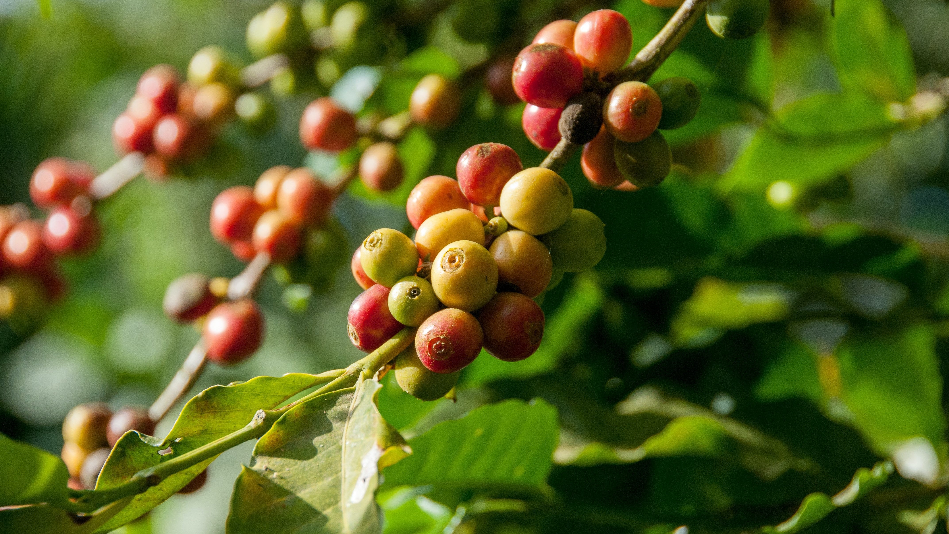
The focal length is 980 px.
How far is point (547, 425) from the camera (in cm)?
27.1
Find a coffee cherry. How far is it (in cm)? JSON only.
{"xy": [536, 200], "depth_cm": 18.7}
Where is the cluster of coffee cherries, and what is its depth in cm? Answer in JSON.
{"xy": [471, 266], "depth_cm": 18.3}
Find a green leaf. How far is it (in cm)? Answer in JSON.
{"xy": [195, 434], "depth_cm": 20.0}
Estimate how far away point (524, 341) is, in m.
0.185
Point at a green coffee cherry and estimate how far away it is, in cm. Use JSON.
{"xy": [422, 377], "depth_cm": 19.2}
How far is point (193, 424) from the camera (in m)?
0.199
